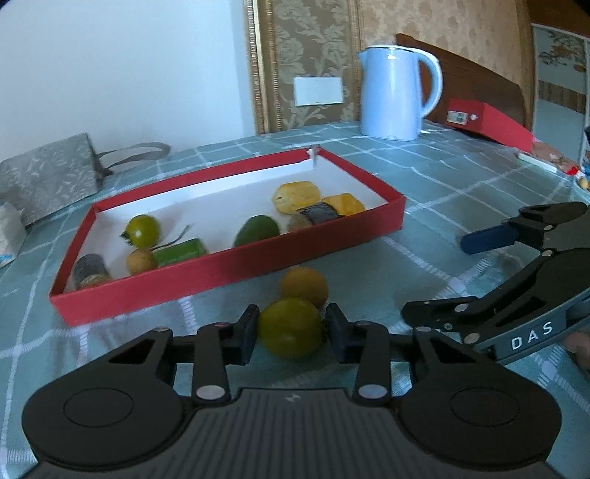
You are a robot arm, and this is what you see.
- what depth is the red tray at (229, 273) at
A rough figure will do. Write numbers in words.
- Twenty centimetres
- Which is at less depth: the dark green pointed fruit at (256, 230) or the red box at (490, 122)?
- The dark green pointed fruit
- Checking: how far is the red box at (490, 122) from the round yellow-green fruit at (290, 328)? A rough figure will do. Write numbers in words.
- Eighty-five centimetres
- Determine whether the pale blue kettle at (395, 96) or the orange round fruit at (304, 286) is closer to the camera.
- The orange round fruit
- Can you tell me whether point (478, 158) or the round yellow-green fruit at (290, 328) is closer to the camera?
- The round yellow-green fruit at (290, 328)
